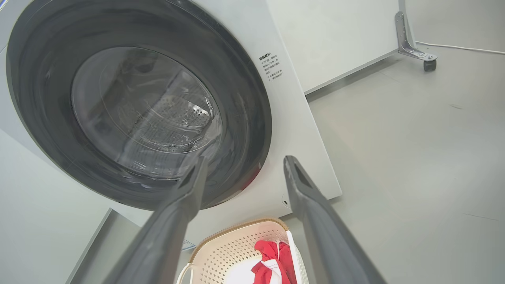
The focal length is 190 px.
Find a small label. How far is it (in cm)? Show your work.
Position in the image: (270, 63)
Endpoints: (267, 53), (276, 78)
Size in pixels = √((276 − 267)² + (78 − 53)²) = 27 px
Physical size ≈ 4.6 cm
Distance from the camera = focal length × physical size / size in pixels = 190 × 4.6 / 27 = 32.4 cm
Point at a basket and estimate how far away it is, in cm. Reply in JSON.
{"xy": [225, 256], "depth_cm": 55.5}
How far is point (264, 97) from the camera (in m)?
0.361
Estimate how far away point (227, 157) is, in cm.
44.1
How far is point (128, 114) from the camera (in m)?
0.426
